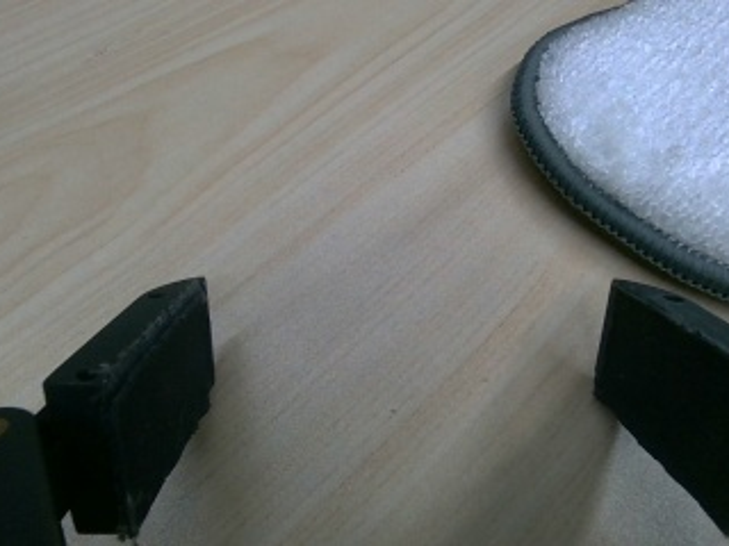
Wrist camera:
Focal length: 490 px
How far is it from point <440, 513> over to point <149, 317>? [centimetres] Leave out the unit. 6.2
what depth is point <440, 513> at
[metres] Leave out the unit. 0.091
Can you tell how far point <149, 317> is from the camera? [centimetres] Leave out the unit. 7.3
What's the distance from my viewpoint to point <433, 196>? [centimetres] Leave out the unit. 12.5
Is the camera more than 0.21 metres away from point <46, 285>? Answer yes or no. no
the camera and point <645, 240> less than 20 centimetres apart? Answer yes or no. yes
